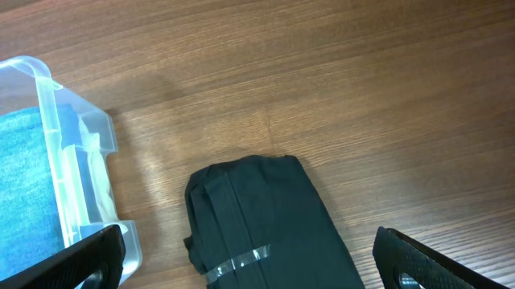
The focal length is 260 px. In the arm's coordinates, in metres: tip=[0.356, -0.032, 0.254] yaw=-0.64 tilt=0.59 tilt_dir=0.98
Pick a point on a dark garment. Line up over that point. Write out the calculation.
Dark garment: at (254, 204)
Where the gripper would land: (262, 201)
Error right in the image: about -0.009 m
Error up in the image: about -0.003 m
Image right, in the arm's axes = (cos(yaw), sin(yaw)) = (cos(-0.64), sin(-0.64)) = (0.802, -0.597)
Image up, in the arm's axes = (-sin(yaw), cos(yaw)) = (0.597, 0.802)
Move = error right * image right + error up * image up = -0.009 * (0.802, -0.597) + (-0.003) * (0.597, 0.802) = (-0.009, 0.003) m
New position = tip + move = (0.356, -0.032) + (-0.009, 0.003) = (0.347, -0.029) m
Length of the move = sqrt((-0.009)^2 + 0.003^2) = 0.009 m
Lined up before the move (within 0.02 m)? 0.009 < 0.02, so yes
